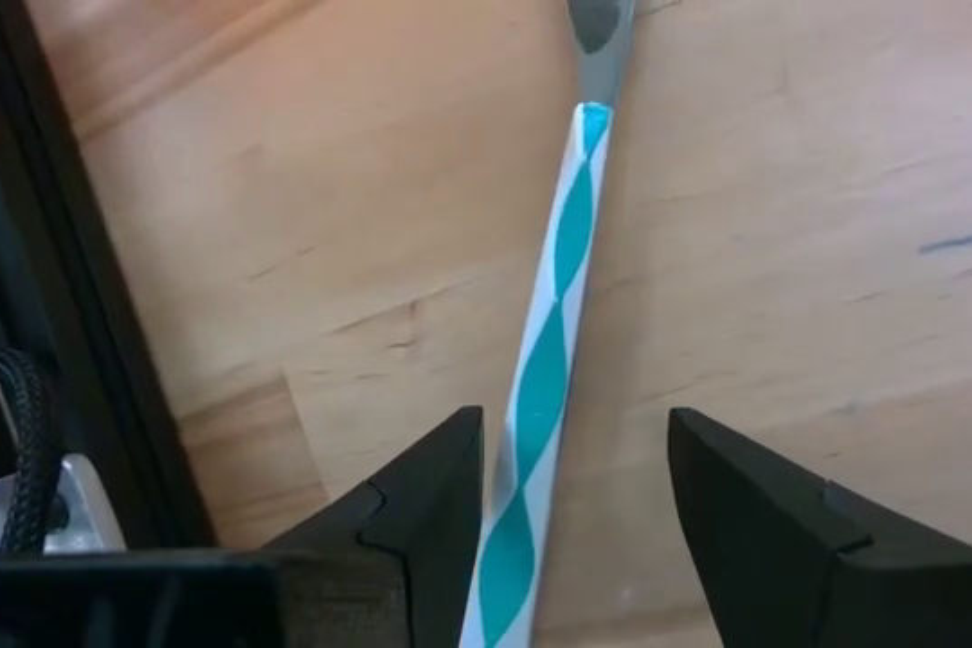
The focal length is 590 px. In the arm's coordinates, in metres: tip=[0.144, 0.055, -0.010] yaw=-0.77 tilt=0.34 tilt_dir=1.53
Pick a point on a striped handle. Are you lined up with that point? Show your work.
Striped handle: pixel (544, 360)
Spot straight below the gripper: (582, 425)
Offset right in the image ≈ -0.006 m
Offset up in the image ≈ 0.014 m
Image right, in the arm's axes = (cos(yaw), sin(yaw)) = (cos(-0.77), sin(-0.77)) = (0.718, -0.696)
Image up, in the arm's axes = (-sin(yaw), cos(yaw)) = (0.696, 0.718)
Move = offset right * image right + offset up * image up = -0.006 * (0.718, -0.696) + 0.014 * (0.696, 0.718) = (0.005, 0.014) m
Goal = tip + move = (0.144, 0.055) + (0.005, 0.014) = (0.149, 0.069) m
Length of the move = sqrt(0.005^2 + 0.014^2) = 0.015 m
Lined up (within 0.02 m)? 0.015 < 0.02, so yes
